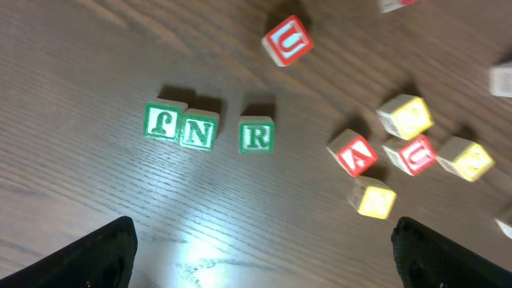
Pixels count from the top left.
**Question:** How far the fingers are from the wooden block at (404, 114), in centimetres?
**Answer:** 20.8 cm from the fingertips.

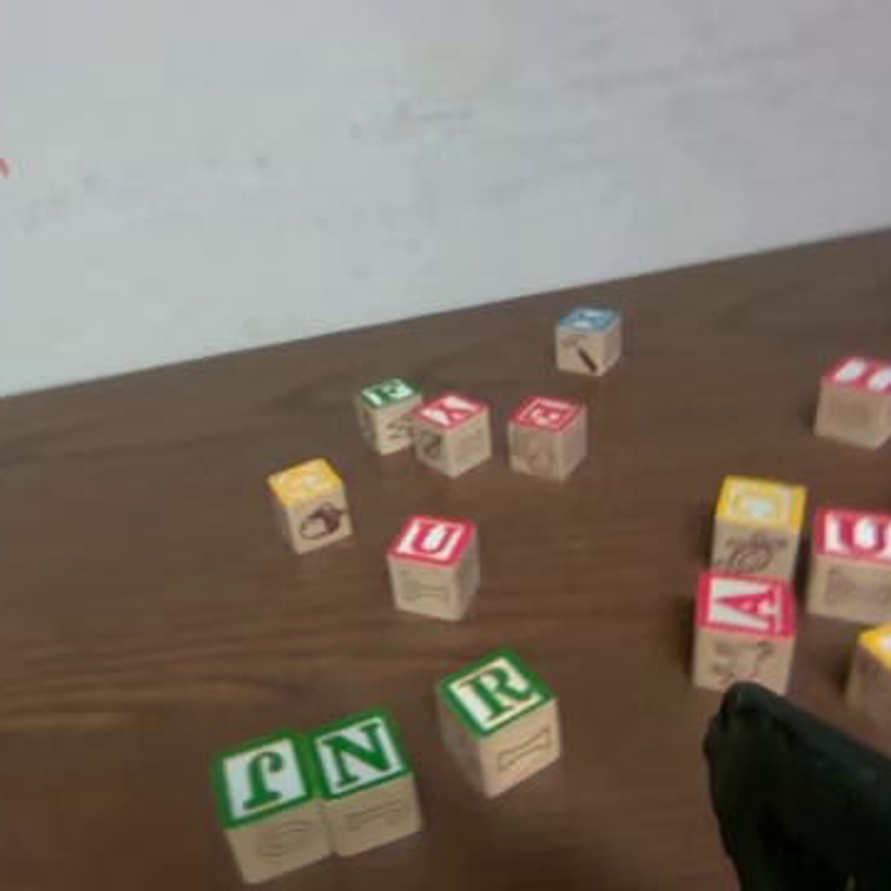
**Question:** How far the fingers are from the yellow block at (758, 503), in centimetres?
**Answer:** 28.6 cm from the fingertips.

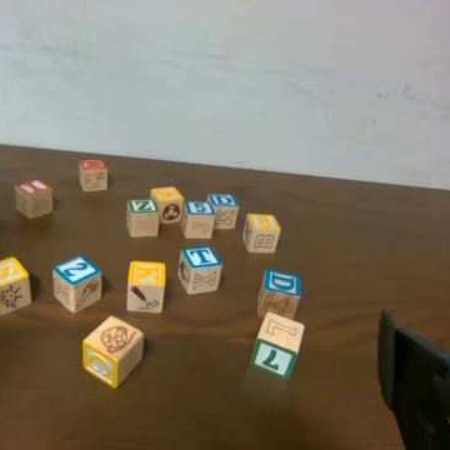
**Question:** How far the fingers are from the wooden block at (114, 343), in centimetres?
**Answer:** 18.5 cm from the fingertips.

